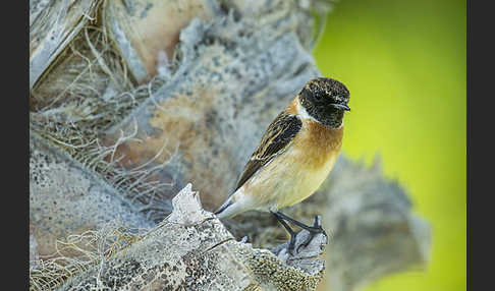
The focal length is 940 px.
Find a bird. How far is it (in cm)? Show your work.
Location: (293, 156)
Edge pixels: (230, 217), (338, 82)
Size in pixels = sqrt((338 - 230)^2 + (217 - 82)^2) = 173 px
True size ≈ 10.3 cm
Depth = focal length * true size / size in pixels = 940 * 10.3 / 173 = 56.0 cm
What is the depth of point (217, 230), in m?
0.489
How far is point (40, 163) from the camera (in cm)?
56.5
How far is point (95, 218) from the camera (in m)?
0.563
